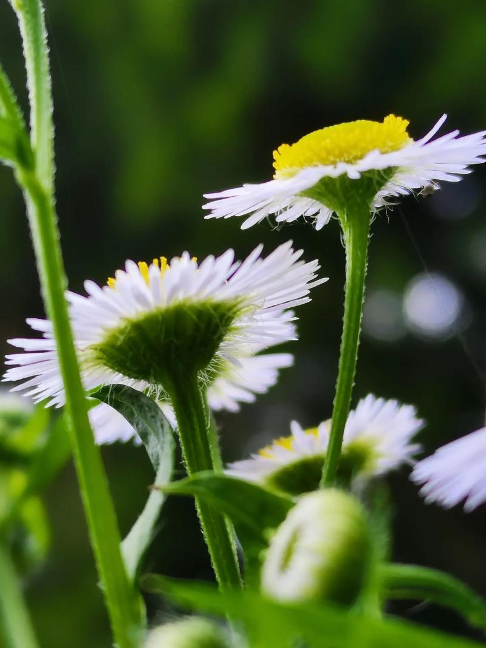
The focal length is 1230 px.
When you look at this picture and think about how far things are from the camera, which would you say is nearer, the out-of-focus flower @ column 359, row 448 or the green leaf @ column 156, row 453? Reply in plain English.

Checking the out-of-focus flower @ column 359, row 448 against the green leaf @ column 156, row 453, the one with less depth is the green leaf.

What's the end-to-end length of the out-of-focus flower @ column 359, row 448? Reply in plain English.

The length of the out-of-focus flower @ column 359, row 448 is about 14 millimetres.

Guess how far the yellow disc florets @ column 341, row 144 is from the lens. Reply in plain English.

The yellow disc florets @ column 341, row 144 is at a depth of 82 millimetres.

